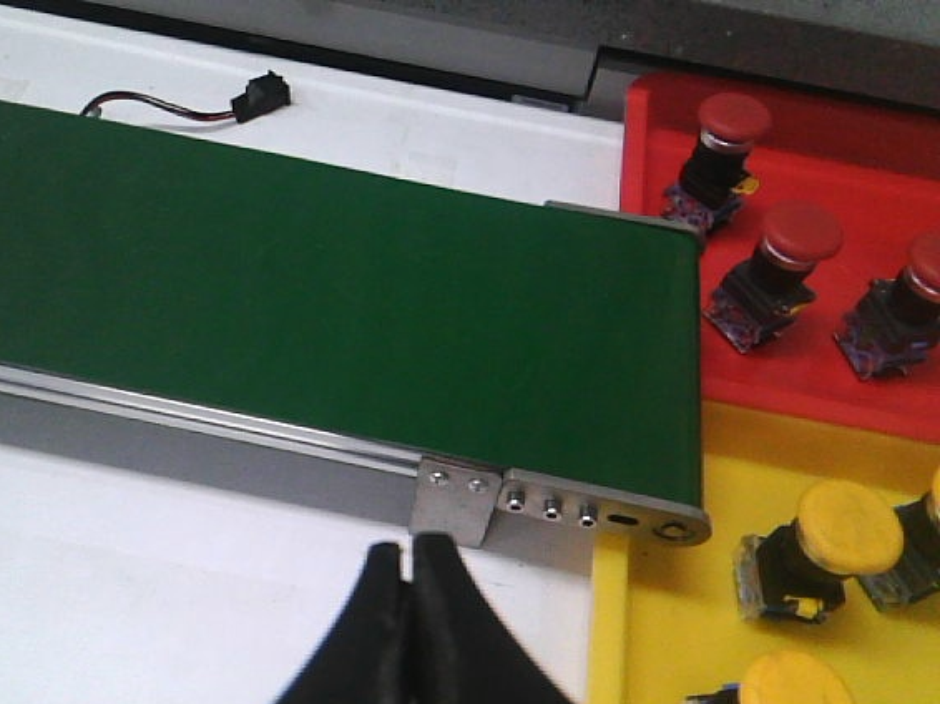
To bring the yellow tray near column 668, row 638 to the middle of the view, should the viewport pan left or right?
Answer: Right.
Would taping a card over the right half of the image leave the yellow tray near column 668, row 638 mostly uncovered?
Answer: No.
